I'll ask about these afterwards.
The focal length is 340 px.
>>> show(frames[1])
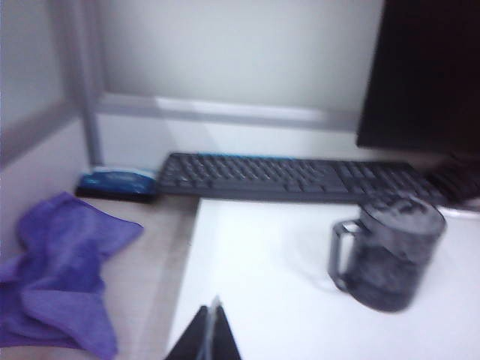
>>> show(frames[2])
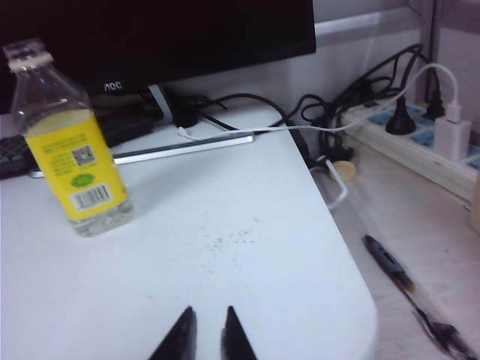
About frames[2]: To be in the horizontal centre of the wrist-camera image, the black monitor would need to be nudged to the right.
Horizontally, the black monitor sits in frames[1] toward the right.
